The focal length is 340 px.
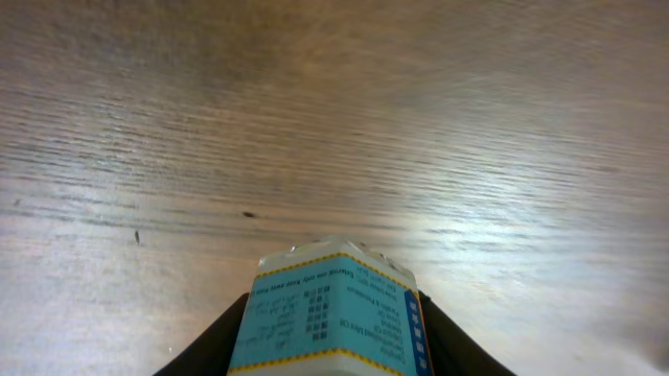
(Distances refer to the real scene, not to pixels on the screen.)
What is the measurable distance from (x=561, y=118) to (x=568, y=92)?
1.0 cm

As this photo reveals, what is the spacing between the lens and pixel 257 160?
13.4 cm

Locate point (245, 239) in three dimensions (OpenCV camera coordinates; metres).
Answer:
(-0.042, 0.024, 0.157)

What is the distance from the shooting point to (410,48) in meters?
0.113

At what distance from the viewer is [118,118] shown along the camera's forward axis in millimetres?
120

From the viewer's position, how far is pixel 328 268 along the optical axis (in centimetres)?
7.4

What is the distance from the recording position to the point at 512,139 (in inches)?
5.29

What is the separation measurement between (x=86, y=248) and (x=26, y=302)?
0.184 feet

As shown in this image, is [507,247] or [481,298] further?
[481,298]

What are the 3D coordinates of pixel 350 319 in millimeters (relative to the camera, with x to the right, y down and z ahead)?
(3, 25, 65)

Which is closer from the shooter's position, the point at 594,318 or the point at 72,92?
the point at 72,92

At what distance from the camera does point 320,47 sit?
110 mm

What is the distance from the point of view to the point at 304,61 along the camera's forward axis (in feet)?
0.370

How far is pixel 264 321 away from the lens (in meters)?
0.071

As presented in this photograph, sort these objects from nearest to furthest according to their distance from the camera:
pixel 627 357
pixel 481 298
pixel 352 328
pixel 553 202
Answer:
pixel 352 328, pixel 553 202, pixel 481 298, pixel 627 357

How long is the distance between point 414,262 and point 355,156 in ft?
0.230

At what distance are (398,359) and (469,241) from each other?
4.44 inches

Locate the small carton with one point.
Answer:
(329, 307)
